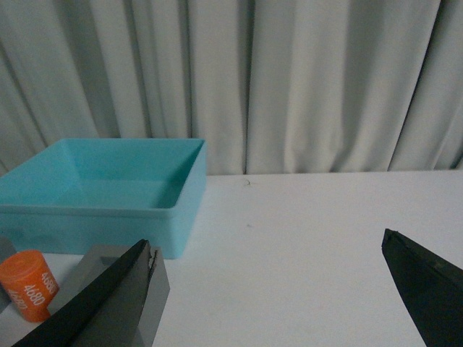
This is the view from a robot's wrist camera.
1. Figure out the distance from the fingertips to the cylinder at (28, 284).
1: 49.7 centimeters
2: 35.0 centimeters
2
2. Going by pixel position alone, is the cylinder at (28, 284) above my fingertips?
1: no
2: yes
1
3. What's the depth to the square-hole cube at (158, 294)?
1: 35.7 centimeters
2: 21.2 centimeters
1
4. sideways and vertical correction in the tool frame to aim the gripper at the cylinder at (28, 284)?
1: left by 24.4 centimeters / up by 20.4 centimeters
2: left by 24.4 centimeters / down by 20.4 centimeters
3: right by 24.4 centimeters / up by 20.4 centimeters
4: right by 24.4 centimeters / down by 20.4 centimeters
2
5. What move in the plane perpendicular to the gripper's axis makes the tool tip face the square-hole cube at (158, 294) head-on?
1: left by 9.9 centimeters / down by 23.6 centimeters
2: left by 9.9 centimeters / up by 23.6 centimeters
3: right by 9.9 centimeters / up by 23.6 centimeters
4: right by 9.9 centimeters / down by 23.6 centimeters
1
